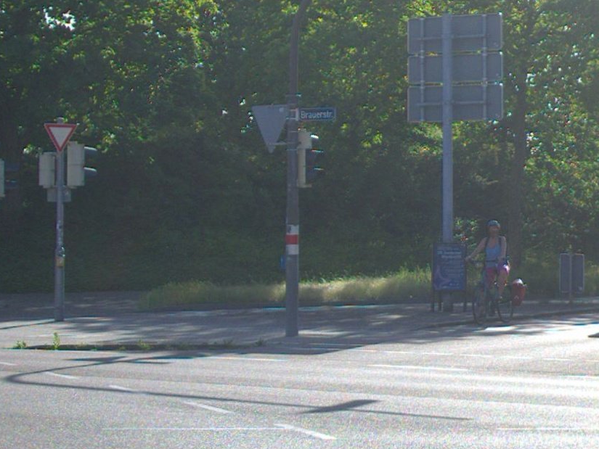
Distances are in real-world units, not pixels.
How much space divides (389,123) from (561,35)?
14.4m

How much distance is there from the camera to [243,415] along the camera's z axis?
1926 centimetres

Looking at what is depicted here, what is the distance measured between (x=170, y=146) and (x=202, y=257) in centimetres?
288

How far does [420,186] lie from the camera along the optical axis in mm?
71989

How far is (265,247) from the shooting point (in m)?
61.2

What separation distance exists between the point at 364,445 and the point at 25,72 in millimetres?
43667

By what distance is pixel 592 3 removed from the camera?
5808 cm

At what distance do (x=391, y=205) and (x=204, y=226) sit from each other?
899 cm

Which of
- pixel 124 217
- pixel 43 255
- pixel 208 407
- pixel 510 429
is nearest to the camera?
pixel 510 429

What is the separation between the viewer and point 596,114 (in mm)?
73251

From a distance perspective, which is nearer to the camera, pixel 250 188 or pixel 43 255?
pixel 43 255

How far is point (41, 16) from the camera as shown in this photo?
55.7m

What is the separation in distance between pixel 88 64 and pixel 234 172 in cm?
932

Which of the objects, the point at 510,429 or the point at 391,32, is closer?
the point at 510,429

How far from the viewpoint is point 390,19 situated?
60239 millimetres

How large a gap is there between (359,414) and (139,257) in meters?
40.7

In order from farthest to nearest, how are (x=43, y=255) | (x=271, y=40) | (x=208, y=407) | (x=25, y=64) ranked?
(x=271, y=40) > (x=43, y=255) > (x=25, y=64) > (x=208, y=407)

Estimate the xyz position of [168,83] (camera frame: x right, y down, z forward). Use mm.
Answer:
(-2918, -3135, 55793)

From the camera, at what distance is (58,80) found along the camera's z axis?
182ft

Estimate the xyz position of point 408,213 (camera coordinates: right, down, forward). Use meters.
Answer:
(3.10, -0.31, 70.77)

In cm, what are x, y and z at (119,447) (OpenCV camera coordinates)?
(-116, 143, 1610)

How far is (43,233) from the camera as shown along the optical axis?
60.0m
